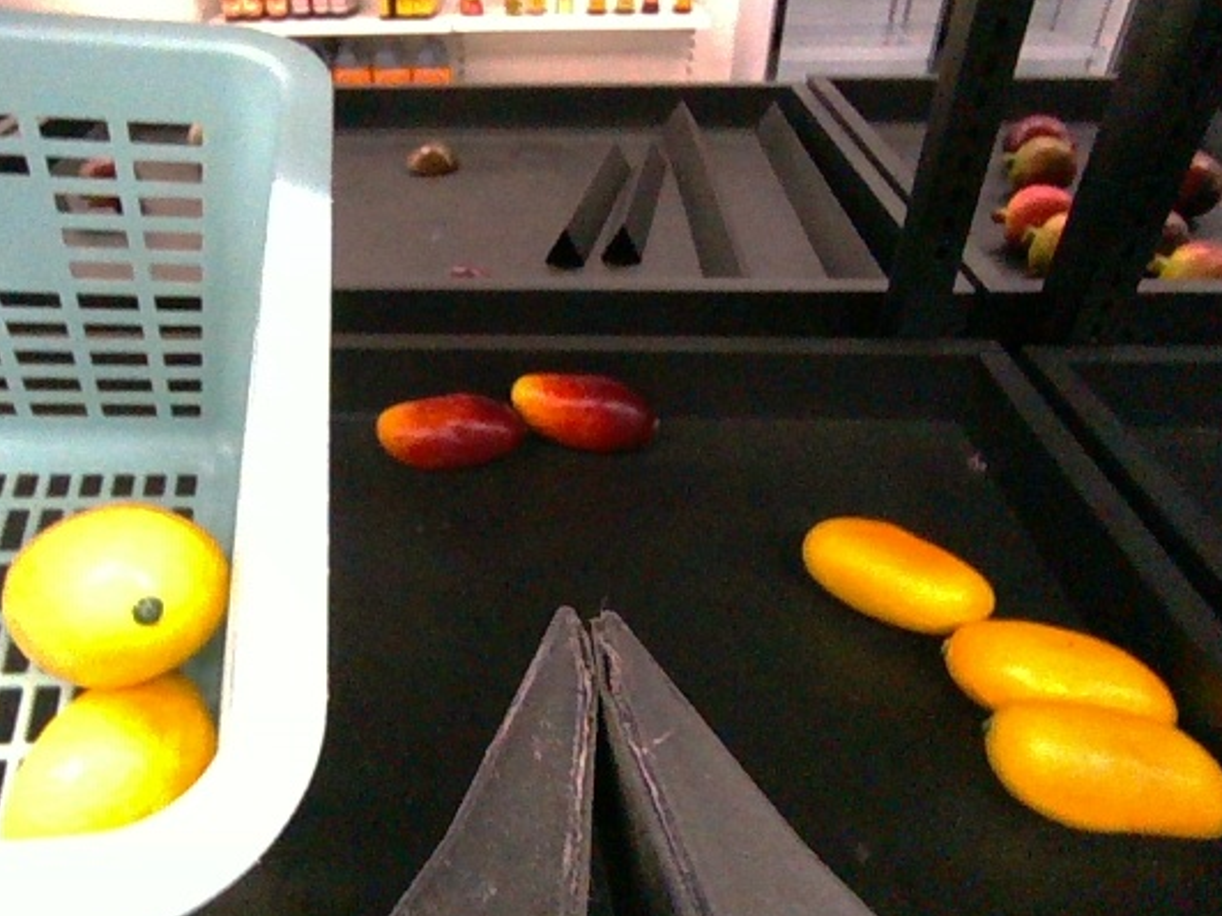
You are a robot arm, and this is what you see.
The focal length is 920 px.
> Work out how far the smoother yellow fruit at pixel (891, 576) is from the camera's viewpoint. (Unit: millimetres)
597
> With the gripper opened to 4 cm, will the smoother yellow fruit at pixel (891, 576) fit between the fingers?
No
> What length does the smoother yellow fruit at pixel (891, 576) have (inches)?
4.6
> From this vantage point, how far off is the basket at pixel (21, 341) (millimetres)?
381
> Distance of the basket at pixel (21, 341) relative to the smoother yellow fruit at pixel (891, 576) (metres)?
0.519
